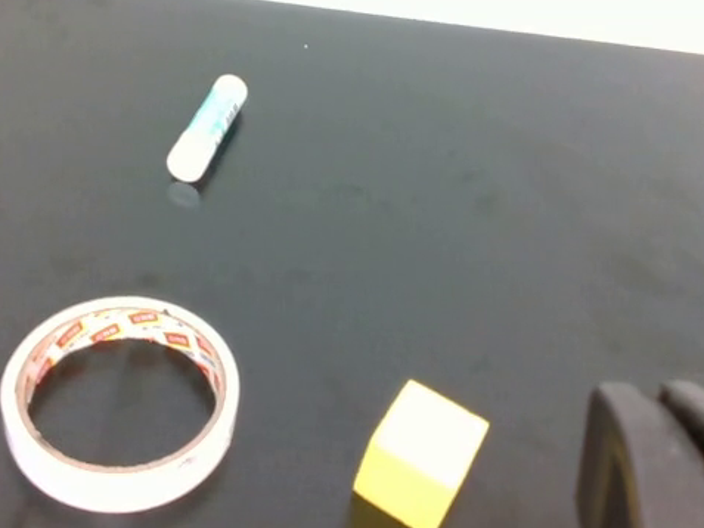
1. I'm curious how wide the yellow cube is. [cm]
3.6
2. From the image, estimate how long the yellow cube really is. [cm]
5.1
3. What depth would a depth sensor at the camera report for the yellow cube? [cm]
32.7
